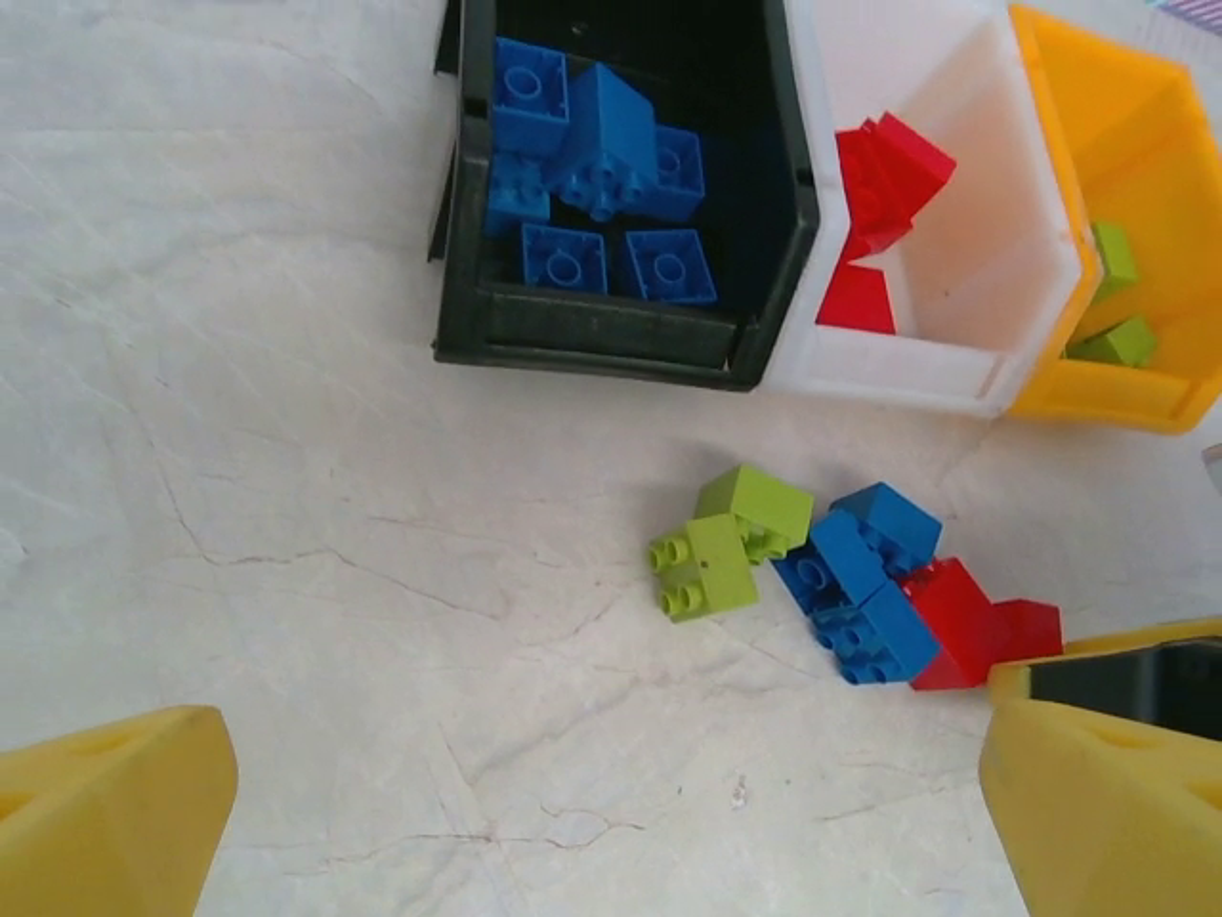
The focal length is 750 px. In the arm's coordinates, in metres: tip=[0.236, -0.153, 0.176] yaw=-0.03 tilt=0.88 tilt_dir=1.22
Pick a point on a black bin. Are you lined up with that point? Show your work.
Black bin: at (594, 337)
Spot straight below the gripper: (415, 747)
Offset right in the image ~ 0.043 m
Offset up in the image ~ 0.130 m
Image right, in the arm's axes = (cos(yaw), sin(yaw)) = (cos(-0.03), sin(-0.03)) = (1.000, -0.030)
Image up, in the arm's axes = (-sin(yaw), cos(yaw)) = (0.030, 1.000)
Move = offset right * image right + offset up * image up = 0.043 * (1.000, -0.030) + 0.130 * (0.030, 1.000) = (0.047, 0.129) m
Target = tip + move = (0.236, -0.153) + (0.047, 0.129) = (0.283, -0.024) m
Length of the move = sqrt(0.047**2 + 0.129**2) = 0.137 m
Lined up (within 0.02 m)? 0.137 >= 0.02, so no
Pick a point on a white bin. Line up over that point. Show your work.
White bin: at (955, 163)
Spot straight below the gripper: (415, 747)
Offset right in the image ~ 0.195 m
Offset up in the image ~ 0.230 m
Image right, in the arm's axes = (cos(yaw), sin(yaw)) = (cos(-0.03), sin(-0.03)) = (1.000, -0.030)
Image up, in the arm's axes = (-sin(yaw), cos(yaw)) = (0.030, 1.000)
Move = offset right * image right + offset up * image up = 0.195 * (1.000, -0.030) + 0.230 * (0.030, 1.000) = (0.202, 0.224) m
Target = tip + move = (0.236, -0.153) + (0.202, 0.224) = (0.438, 0.071) m
Length of the move = sqrt(0.202**2 + 0.224**2) = 0.302 m
Lined up before the move (within 0.02 m)? 0.302 >= 0.02, so no
